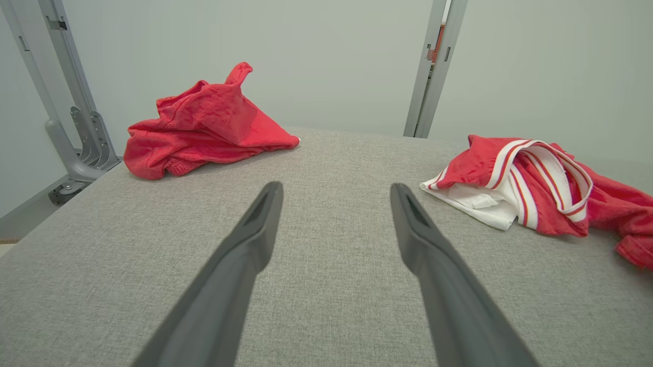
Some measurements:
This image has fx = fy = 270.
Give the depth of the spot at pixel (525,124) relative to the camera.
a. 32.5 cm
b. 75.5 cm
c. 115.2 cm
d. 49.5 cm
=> b
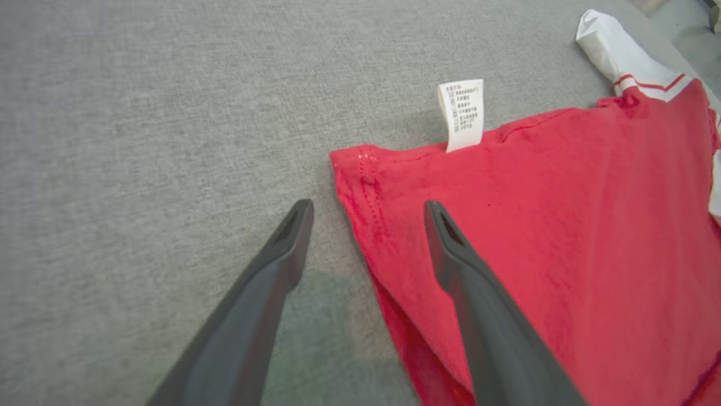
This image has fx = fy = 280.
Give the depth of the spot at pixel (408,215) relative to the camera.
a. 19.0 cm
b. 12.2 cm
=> b
